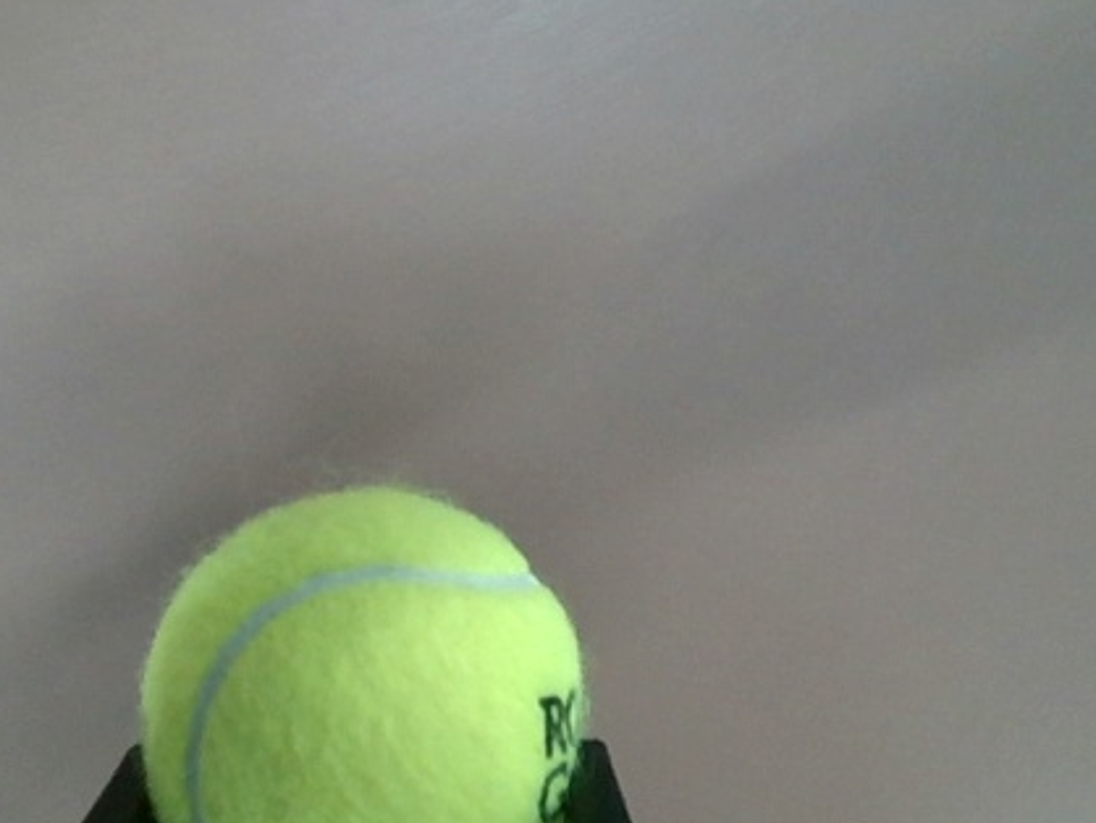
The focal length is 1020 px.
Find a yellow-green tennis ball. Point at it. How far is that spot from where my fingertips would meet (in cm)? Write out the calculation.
Where the fingertips would meet: pixel (366, 784), depth ≈ 16.4 cm
Yellow-green tennis ball: pixel (365, 680), depth ≈ 12.4 cm
Forward = object depth - fingertip depth = 12.4 - 16.4 = -4.0 cm
Right of the fingertips ≈ 0.2 cm
Down from the fingertips ≈ -2.7 cm
Total distance = √(forward² + right² + down²) = √((-4.0)² + 0.2² + (-2.7)²) = 4.8 cm
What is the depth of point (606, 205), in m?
0.255
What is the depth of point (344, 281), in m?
0.261
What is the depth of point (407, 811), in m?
0.122
